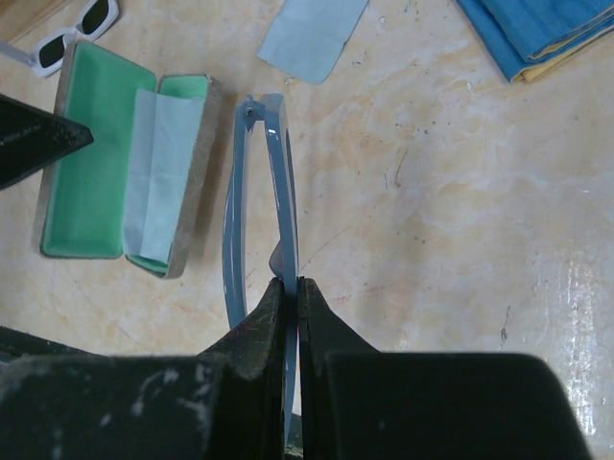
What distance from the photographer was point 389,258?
26.5cm

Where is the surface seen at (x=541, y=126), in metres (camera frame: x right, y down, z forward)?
(0.145, -0.066, 0.230)

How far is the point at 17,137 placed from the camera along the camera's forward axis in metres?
0.236

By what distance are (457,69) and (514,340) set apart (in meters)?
0.181

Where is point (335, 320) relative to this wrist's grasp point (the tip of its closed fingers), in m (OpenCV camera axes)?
(0.011, 0.003, -0.050)

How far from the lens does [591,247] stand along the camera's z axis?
8.49 inches

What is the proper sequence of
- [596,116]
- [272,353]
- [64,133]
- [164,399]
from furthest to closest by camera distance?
[64,133]
[596,116]
[272,353]
[164,399]

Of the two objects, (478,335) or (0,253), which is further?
(0,253)

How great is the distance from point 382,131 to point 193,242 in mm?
190

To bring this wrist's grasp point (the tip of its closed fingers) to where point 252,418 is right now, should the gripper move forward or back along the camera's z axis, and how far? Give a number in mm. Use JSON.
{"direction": "back", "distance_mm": 103}

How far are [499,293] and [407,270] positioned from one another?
0.059 metres

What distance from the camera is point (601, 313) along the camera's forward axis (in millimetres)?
212

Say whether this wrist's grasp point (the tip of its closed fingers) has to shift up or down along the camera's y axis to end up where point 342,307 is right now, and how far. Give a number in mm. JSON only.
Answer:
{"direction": "down", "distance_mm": 34}

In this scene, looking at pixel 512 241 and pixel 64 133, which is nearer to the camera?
pixel 512 241

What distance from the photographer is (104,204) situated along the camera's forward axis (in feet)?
1.002

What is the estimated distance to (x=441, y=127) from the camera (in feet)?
0.835

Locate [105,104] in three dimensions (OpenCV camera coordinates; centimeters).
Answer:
(-15.1, -9.6, 27.9)

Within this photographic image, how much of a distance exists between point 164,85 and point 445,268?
0.265m

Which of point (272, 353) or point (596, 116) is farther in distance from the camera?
point (596, 116)

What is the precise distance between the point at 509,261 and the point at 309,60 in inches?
8.25

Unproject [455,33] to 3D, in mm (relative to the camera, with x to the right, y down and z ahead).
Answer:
(101, -137, 254)

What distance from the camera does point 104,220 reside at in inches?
12.15

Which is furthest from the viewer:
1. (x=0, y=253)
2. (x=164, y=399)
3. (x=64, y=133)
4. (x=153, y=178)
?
(x=0, y=253)

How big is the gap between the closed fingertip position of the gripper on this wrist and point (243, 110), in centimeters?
7.0

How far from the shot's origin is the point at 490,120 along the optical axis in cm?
24.2

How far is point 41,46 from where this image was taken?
0.445 m

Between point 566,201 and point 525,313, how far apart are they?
0.072m
